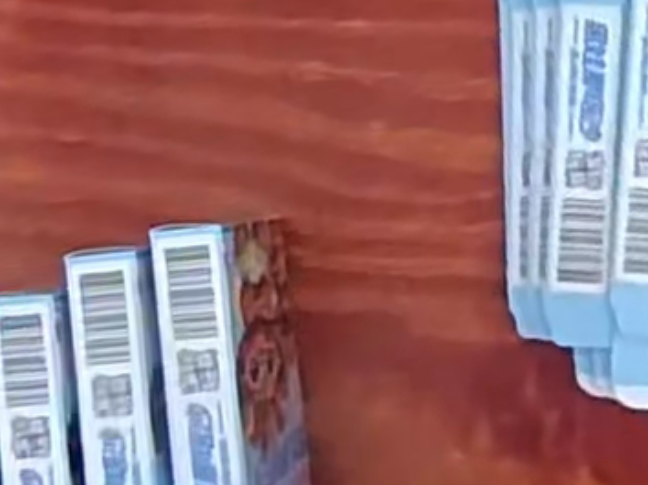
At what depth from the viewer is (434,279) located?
36.1 cm

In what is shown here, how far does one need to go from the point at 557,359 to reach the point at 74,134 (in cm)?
17.6

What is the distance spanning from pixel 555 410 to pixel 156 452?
124 mm

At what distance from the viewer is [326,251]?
0.37 metres

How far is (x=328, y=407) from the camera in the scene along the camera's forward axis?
0.37 metres

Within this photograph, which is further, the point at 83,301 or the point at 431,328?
the point at 431,328

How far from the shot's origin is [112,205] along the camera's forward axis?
0.39 meters

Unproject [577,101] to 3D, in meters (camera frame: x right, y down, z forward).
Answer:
(0.075, -0.042, 0.326)

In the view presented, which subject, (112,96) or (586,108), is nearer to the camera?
(586,108)

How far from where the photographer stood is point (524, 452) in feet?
1.16

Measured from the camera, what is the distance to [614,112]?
323mm

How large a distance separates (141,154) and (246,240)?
79 mm

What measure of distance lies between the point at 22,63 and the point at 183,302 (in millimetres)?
125

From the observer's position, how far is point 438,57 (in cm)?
35.2

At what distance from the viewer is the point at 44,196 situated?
38.8 centimetres

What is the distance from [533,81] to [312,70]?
0.241ft

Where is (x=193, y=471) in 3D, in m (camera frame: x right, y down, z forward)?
(-0.035, 0.061, 0.307)

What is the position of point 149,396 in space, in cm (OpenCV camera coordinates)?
(-4.7, 4.1, 30.9)

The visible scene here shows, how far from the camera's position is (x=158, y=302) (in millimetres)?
306

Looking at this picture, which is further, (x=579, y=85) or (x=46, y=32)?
(x=46, y=32)

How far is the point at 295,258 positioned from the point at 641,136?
119 mm
